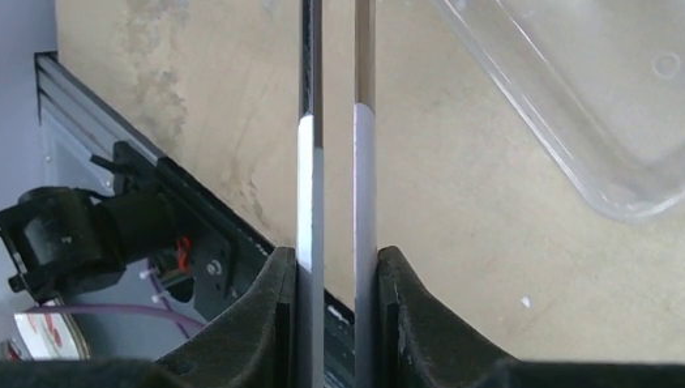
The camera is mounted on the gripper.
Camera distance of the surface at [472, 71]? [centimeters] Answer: around 29.6 centimeters
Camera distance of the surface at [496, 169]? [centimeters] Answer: around 30.3 centimeters
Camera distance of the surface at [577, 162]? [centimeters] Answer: around 27.2 centimeters
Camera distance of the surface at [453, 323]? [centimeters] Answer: around 9.2 centimeters
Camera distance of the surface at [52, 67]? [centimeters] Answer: around 65.9 centimeters
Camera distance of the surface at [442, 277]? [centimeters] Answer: around 34.9 centimeters
